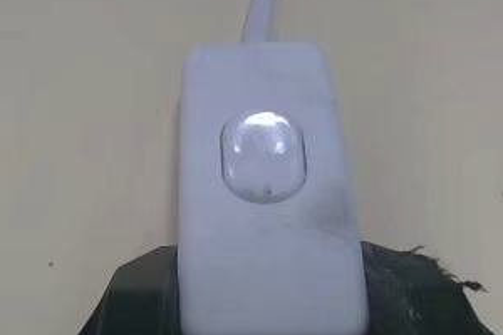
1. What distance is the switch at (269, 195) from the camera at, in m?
About 0.083 m
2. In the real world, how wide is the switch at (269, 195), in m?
About 0.011 m
